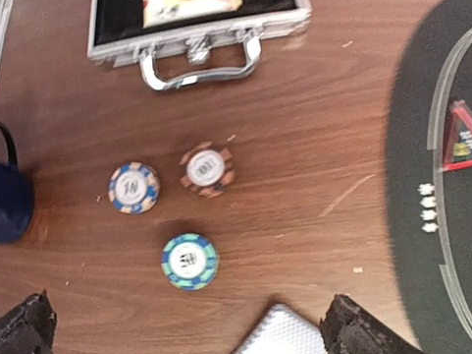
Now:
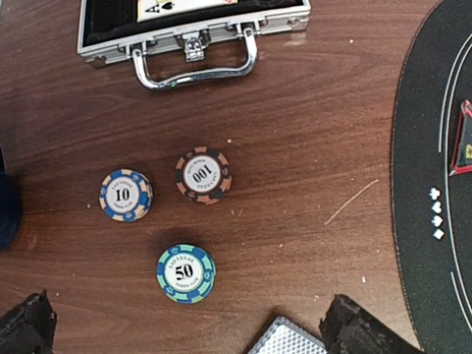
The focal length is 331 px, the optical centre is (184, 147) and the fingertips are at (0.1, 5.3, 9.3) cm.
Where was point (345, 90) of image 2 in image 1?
[342, 90]
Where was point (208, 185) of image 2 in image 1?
[210, 180]
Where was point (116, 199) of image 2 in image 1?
[124, 192]
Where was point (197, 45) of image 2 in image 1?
[201, 48]
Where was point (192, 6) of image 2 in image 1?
[197, 11]
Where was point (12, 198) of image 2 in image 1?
[25, 191]
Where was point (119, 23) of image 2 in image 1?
[127, 26]
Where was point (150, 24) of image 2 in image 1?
[157, 28]
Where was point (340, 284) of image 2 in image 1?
[336, 273]
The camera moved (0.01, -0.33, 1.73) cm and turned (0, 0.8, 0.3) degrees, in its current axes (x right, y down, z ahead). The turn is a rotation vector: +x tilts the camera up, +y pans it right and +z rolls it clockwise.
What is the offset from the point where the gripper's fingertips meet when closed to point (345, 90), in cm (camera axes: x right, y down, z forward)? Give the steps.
Same point in image 1: (342, 90)
Lens distortion: too large to triangulate
Depth ≈ 25.0 cm
Right of the camera ≈ 13.5 cm
Down from the camera ≈ -4.7 cm
From the fingertips = (right, down, depth) - fingertips = (13.5, -4.7, 25.0) - (0.1, 5.3, 9.3) = (13.4, -10.0, 15.7) cm
Between the fingers? no
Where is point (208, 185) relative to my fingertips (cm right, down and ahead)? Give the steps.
Same point in image 1: (210, 180)
Lens distortion: small
Without the rotation = (210, 180) rotated by (0, -0.8, -0.3) degrees = (206, 180)
Shift in y = 180 - 185 = -5 px, too small to triangulate
Depth ≈ 23.5 cm
Right of the camera = (x - centre x) * depth / focal length = (208 - 184) * 23.5 / 331 = 1.7 cm
Down from the camera = (y - centre y) * depth / focal length = (185 - 147) * 23.5 / 331 = 2.7 cm
From the fingertips = (right, down, depth) - fingertips = (1.7, 2.7, 23.5) - (0.1, 5.3, 9.3) = (1.6, -2.6, 14.2) cm
Between the fingers? no
